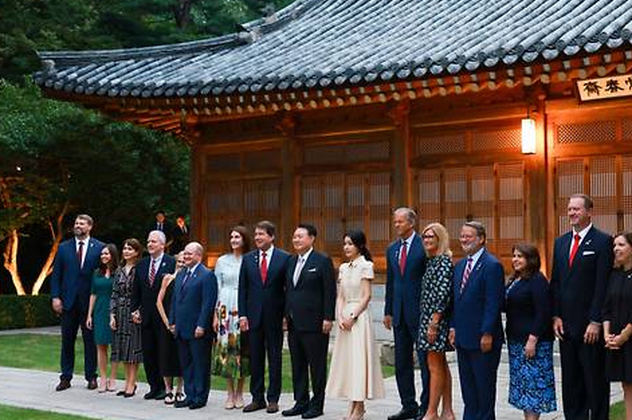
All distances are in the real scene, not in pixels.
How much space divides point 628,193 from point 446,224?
110 inches

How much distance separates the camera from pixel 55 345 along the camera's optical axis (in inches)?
607

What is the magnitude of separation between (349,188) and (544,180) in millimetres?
3261

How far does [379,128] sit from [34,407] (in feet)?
23.0

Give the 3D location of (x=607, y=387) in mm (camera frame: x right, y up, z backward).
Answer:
(2335, -1420, -6742)

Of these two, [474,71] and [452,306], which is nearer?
[452,306]

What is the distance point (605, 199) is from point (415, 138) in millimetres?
3112

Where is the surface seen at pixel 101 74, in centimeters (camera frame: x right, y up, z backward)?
(-369, 233, -1456)

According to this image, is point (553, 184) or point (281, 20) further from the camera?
point (281, 20)

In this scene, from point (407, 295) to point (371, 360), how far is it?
2.25 ft

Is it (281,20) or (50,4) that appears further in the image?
(50,4)

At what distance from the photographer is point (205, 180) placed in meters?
15.4

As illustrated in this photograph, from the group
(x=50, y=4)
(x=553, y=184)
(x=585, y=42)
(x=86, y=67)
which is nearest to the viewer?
(x=585, y=42)

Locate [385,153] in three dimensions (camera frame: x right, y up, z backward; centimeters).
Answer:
(113, 91, -1356)

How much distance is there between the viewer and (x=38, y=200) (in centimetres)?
1966

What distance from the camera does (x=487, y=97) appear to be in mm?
12615

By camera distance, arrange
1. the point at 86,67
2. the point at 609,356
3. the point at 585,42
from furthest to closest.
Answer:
1. the point at 86,67
2. the point at 585,42
3. the point at 609,356

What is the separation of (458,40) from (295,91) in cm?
263

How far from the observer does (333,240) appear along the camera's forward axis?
14.0 meters

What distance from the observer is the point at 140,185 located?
20.8 metres

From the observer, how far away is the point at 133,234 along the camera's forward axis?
929 inches

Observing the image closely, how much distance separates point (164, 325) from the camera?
9349 millimetres

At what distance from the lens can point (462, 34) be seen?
43.5 ft
